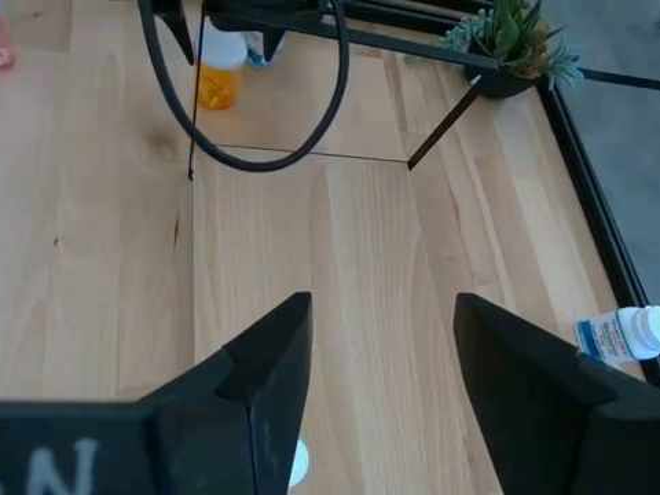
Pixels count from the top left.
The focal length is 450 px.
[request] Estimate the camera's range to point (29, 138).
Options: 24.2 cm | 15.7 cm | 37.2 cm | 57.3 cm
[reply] 37.2 cm
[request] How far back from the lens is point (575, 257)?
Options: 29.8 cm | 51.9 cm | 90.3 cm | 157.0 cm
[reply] 51.9 cm
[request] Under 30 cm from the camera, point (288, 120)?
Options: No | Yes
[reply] No
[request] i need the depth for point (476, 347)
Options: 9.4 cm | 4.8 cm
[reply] 9.4 cm
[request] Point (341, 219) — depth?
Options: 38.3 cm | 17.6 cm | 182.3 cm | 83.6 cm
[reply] 38.3 cm
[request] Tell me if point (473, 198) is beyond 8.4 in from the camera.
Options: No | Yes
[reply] Yes
